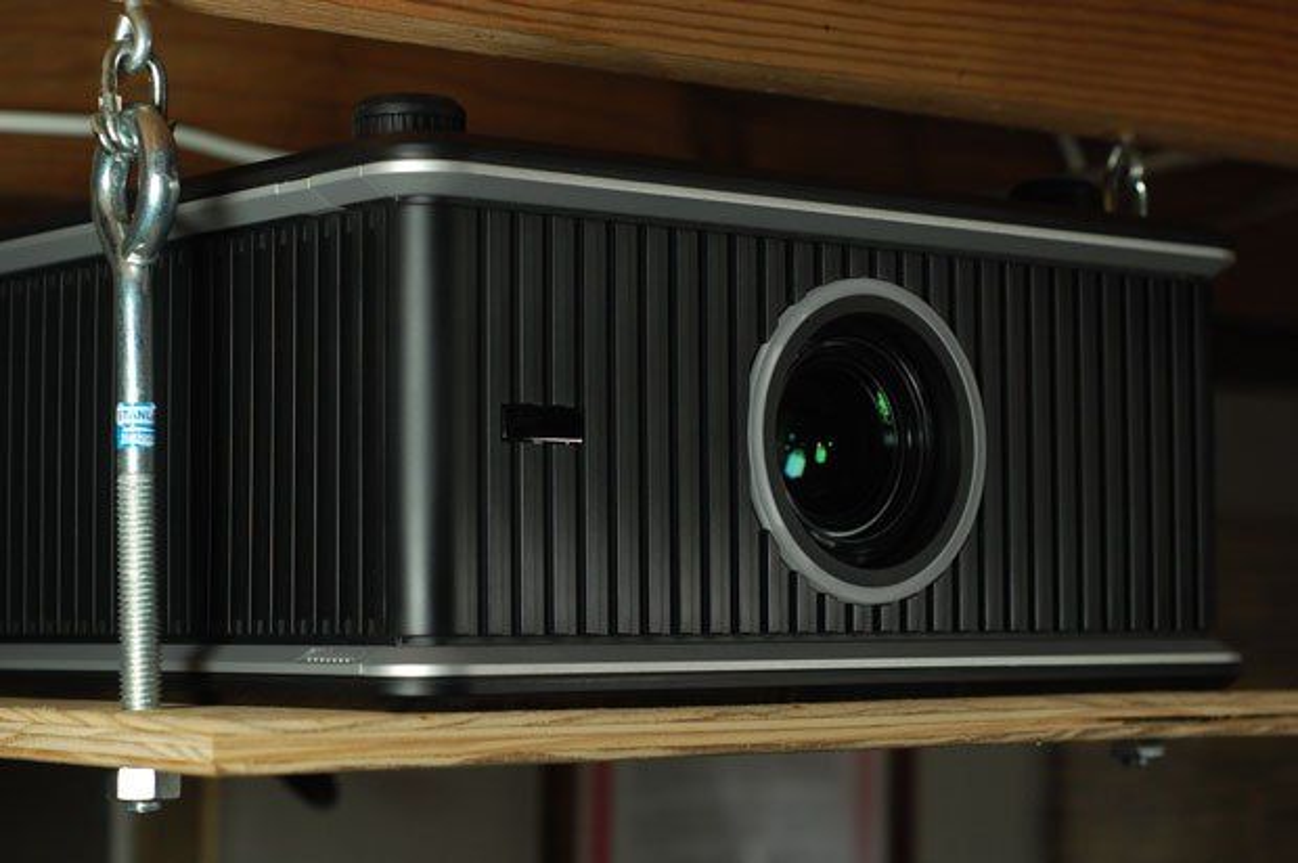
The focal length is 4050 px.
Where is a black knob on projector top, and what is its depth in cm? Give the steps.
Location: (407, 114)
Edge pixels: (352, 118), (463, 112)
Span in the image = sqrt((463 - 352)^2 + (118 - 112)^2) = 111 px
Real span ≈ 3.9 cm
Distance = focal length * real span / span in the image = 4050 * 3.9 / 111 = 142.3 cm
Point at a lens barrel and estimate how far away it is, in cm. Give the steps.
Location: (865, 438)
Edge pixels: (853, 279), (874, 602)
Span in the image = sqrt((874 - 853)^2 + (602 - 279)^2) = 324 px
Real span ≈ 12.2 cm
Distance = focal length * real span / span in the image = 4050 * 12.2 / 324 = 152.5 cm
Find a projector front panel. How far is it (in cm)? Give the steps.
Location: (687, 430)
Edge pixels: (436, 405), (1209, 461)
Span in the image = sqrt((1209 - 436)^2 + (461 - 405)^2) = 775 px
Real span ≈ 28.0 cm
Distance = focal length * real span / span in the image = 4050 * 28.0 / 775 = 146.3 cm
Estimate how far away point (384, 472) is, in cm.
139.2
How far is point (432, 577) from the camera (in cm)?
138.8
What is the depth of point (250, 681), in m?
1.430
